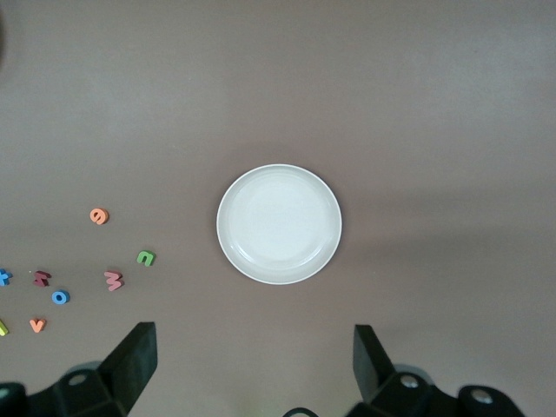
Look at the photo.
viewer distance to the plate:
554 millimeters
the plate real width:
198 millimeters
